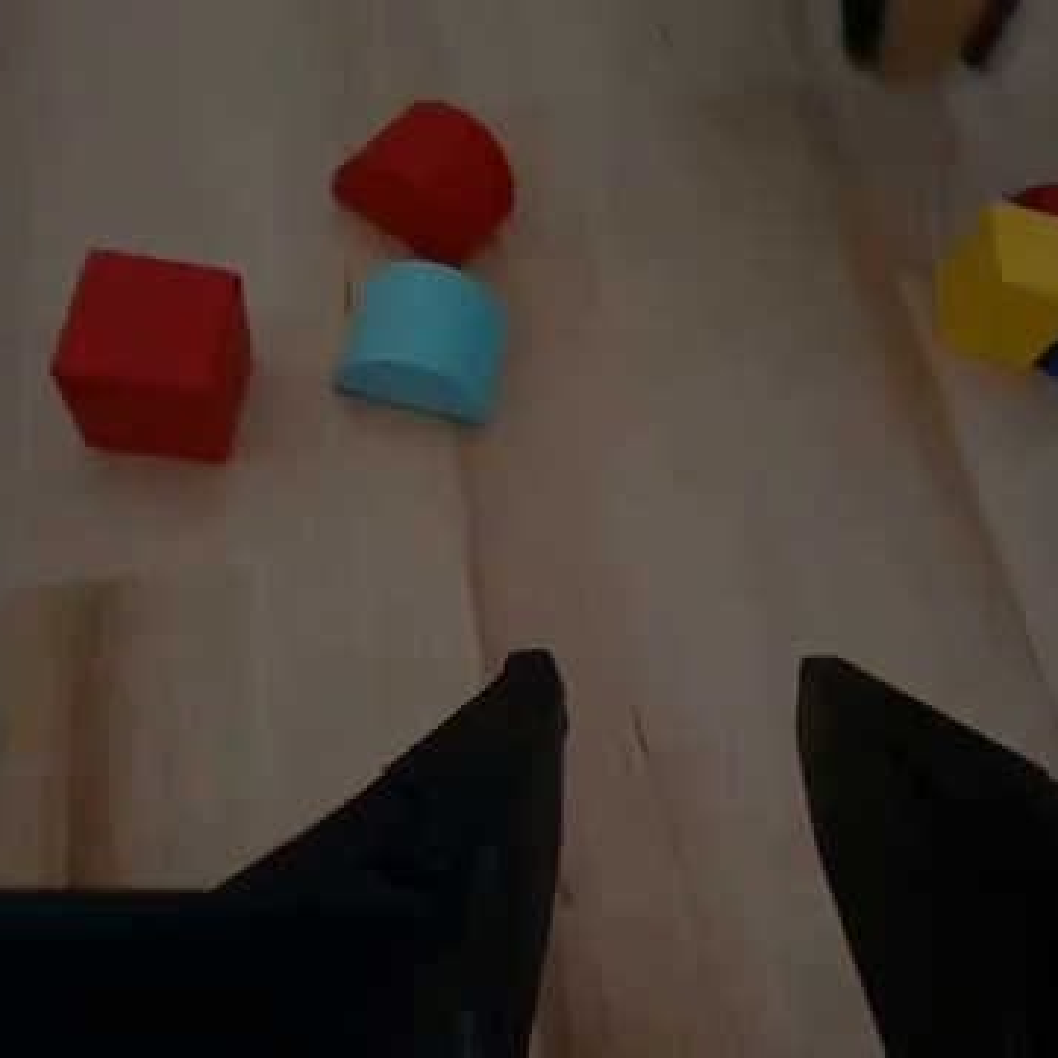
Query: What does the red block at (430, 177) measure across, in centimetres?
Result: Best guess: 3.8 cm.
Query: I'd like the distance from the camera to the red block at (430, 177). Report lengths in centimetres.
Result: It's 23.4 cm away.
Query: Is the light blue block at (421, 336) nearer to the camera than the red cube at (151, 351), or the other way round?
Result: That would be the red cube.
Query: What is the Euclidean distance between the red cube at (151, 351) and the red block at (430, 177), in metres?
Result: Looks like 0.085 m.
